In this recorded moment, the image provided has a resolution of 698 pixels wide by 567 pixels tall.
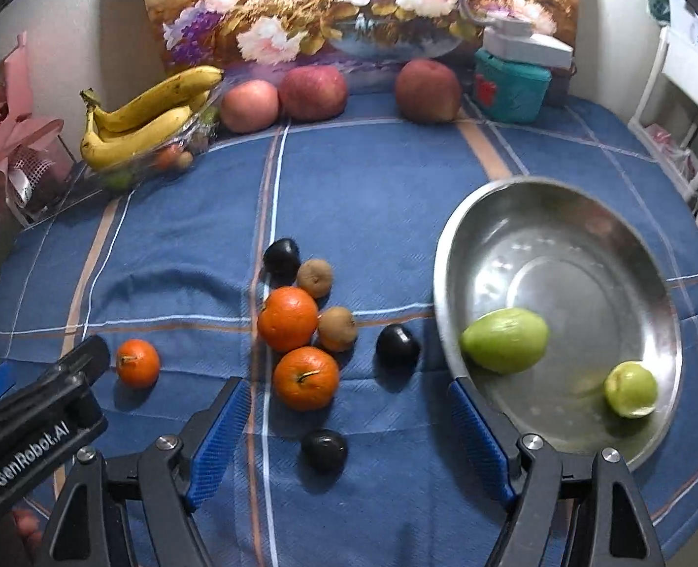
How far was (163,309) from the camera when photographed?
0.698 ft

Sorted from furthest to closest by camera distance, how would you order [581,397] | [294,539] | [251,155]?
[251,155], [581,397], [294,539]

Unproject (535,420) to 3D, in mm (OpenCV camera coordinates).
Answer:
(120, 86, 152)

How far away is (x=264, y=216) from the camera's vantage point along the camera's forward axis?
24.7cm

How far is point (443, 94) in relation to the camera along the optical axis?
0.264m

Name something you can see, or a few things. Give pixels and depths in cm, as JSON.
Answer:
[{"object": "steel bowl", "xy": [446, 258], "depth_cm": 17.8}, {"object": "teal box", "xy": [510, 87], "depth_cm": 26.2}]

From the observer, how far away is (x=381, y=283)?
0.680ft

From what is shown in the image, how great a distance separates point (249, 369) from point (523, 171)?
11.68 inches

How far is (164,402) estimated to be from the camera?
0.176 meters

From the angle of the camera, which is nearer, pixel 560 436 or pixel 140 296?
pixel 560 436

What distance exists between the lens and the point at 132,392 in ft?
0.590

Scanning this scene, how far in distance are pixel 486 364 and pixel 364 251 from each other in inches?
4.57

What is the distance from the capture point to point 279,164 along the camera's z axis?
278 millimetres

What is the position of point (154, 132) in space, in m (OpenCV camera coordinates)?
(-0.212, -0.170, 0.253)

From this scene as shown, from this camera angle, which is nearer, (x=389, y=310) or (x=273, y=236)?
(x=389, y=310)

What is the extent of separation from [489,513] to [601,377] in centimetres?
12.9

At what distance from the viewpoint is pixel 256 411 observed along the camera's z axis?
0.563 feet

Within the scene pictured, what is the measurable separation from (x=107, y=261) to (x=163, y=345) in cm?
14.6
